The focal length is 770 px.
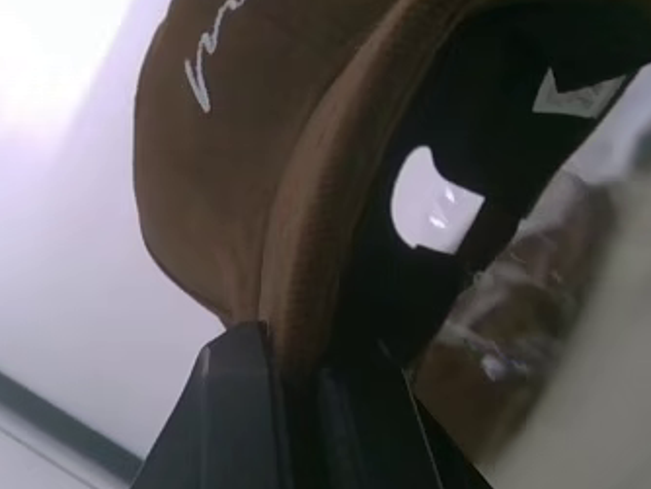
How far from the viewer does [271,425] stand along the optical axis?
70mm

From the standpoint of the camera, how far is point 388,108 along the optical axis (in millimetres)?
80

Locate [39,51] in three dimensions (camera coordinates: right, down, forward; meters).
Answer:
(-0.312, -0.213, 0.824)

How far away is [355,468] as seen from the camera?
67 mm

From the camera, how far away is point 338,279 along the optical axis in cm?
8.3

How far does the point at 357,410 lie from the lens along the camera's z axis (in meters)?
0.073

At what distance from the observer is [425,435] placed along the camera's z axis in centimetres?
7.3

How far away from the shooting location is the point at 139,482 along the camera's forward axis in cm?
6.7

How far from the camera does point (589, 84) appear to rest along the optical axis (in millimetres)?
135

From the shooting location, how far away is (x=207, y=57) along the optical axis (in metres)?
0.158
